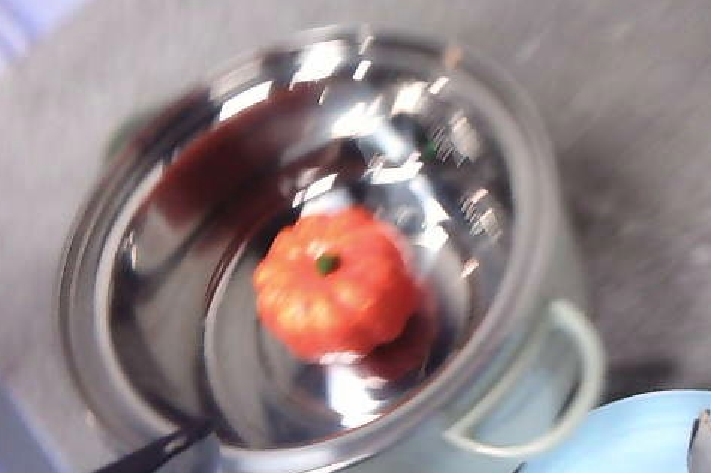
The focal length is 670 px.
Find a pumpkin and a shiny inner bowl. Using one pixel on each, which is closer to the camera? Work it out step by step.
Pumpkin: pixel (336, 292), depth ≈ 32.3 cm
Shiny inner bowl: pixel (379, 124), depth ≈ 37.8 cm
Depths: 32.3 < 37.8
Closer: pumpkin
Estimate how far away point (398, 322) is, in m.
0.342
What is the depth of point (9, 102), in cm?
64.8
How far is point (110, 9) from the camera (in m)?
0.678
